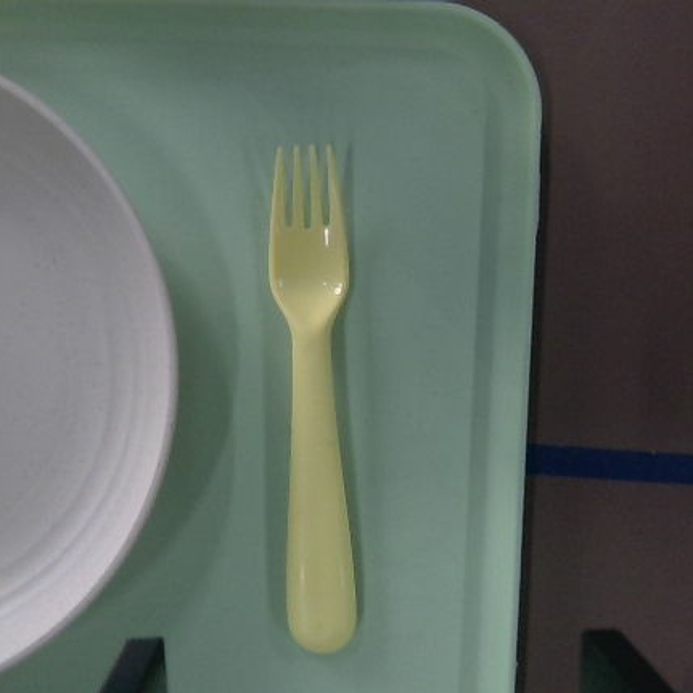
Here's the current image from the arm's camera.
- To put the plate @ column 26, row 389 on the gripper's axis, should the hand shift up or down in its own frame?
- Up
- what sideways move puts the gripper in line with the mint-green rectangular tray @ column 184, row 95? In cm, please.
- 5.5 centimetres to the left
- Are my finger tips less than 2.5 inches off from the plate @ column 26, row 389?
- Nope
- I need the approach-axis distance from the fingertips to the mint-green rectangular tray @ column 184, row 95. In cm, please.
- 9.8 centimetres
